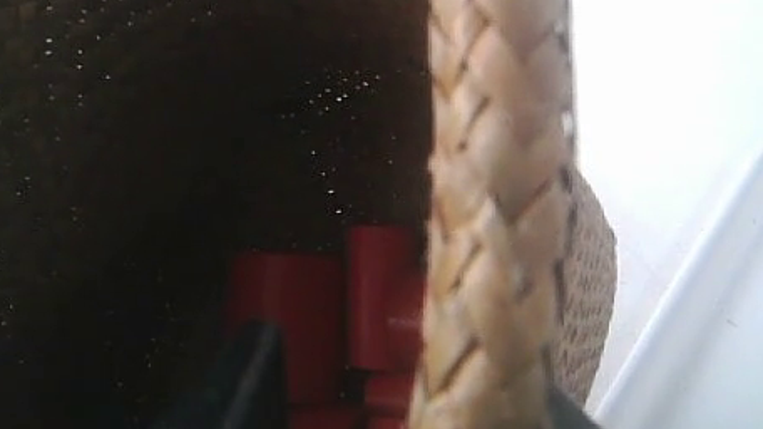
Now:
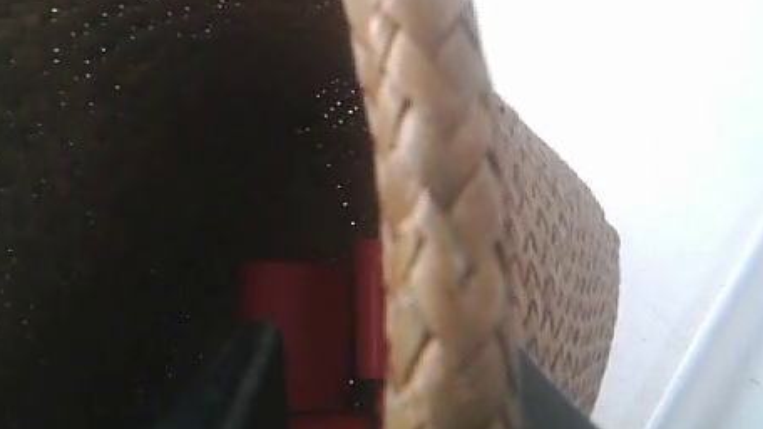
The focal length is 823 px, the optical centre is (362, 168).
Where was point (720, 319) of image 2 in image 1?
[698, 263]
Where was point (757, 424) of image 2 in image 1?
[731, 366]
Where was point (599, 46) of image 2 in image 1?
out of view
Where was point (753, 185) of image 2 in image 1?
[737, 129]
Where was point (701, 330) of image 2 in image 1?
[680, 274]
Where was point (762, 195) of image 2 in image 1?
[745, 139]
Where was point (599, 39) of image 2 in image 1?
out of view
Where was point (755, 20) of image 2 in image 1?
out of view
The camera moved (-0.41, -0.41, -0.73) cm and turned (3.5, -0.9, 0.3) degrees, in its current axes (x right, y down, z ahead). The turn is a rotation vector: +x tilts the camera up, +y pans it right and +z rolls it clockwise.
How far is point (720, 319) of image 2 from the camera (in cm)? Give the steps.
In image 1: (698, 263)
Lens distortion: small
With the camera's turn undone = (698, 263) rotated by (-3.5, 0.9, -0.3) degrees = (717, 313)
Parallax in y = 313 - 319 = -6 px, too small to triangulate
Depth by eye ~ 41.0 cm
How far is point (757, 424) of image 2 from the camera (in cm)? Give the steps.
In image 1: (731, 366)
Lens distortion: small
With the camera's turn undone = (731, 366) rotated by (-3.5, 0.9, -0.3) degrees = (754, 420)
Parallax in y = 420 - 424 = -4 px, too small to triangulate
Depth by eye ~ 37.0 cm
